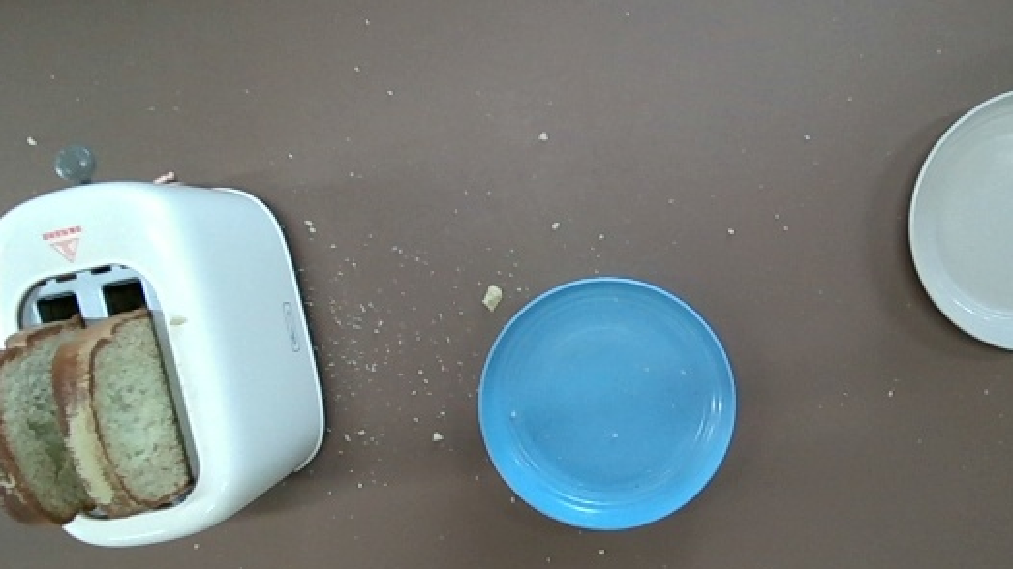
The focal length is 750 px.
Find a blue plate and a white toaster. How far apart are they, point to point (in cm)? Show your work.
Blue plate: pixel (609, 389), depth ≈ 59.2 cm
White toaster: pixel (196, 254), depth ≈ 45.2 cm
Gap across the image ≈ 27.6 cm
Depth gap = 59.2 - 45.2 = 14.0 cm
Distance = sqrt(gap across the image^2 + depth gap^2) = sqrt(27.6^2 + 14.0^2) = 30.9 cm
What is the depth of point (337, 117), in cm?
58.5
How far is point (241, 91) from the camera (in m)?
0.585
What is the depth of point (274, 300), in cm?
54.0
